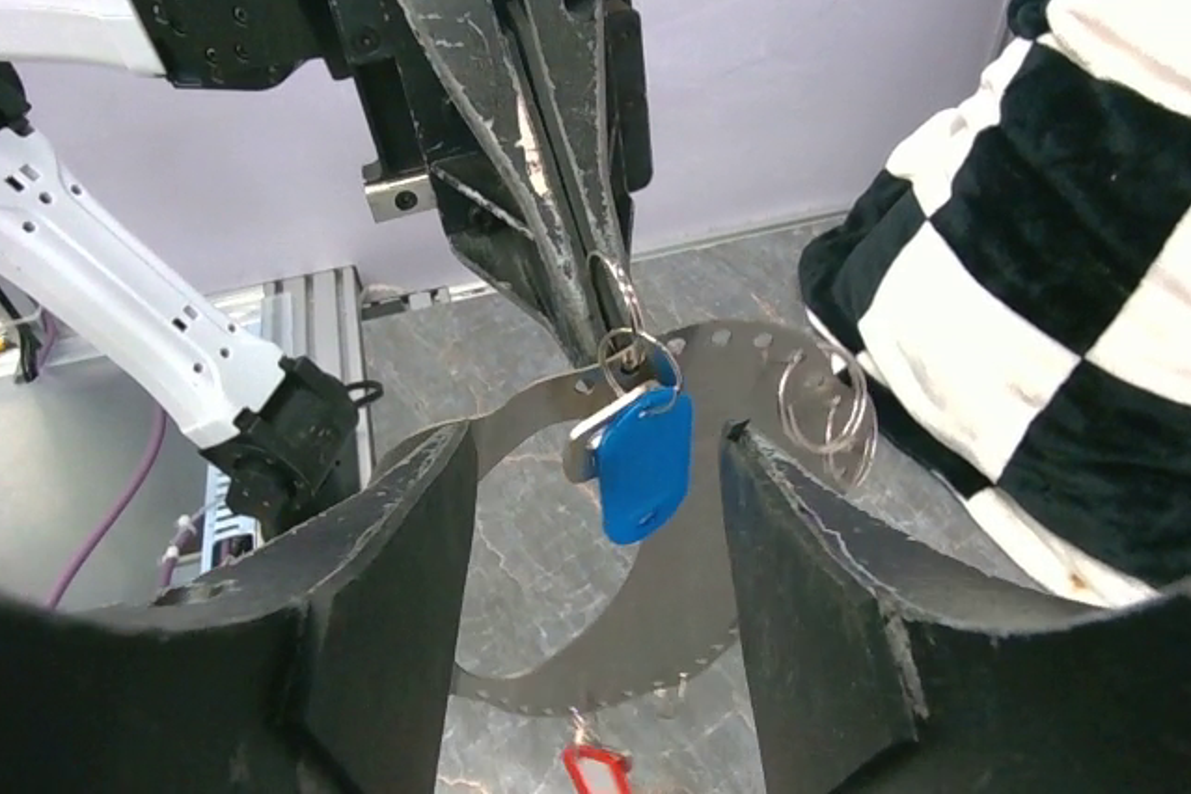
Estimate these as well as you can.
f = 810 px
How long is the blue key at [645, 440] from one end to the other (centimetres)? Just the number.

2.8

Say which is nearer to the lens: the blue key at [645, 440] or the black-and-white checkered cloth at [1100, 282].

blue key

